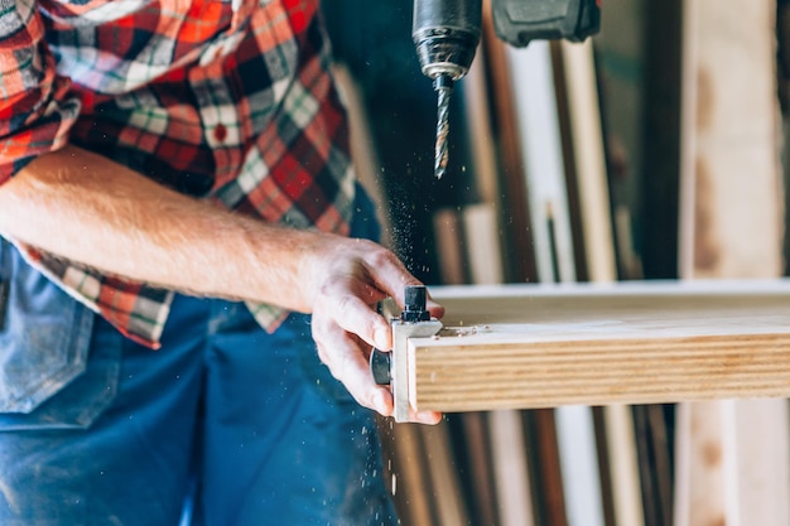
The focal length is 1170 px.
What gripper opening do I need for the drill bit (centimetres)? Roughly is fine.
1 cm.
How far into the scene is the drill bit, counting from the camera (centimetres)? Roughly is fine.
92 cm.
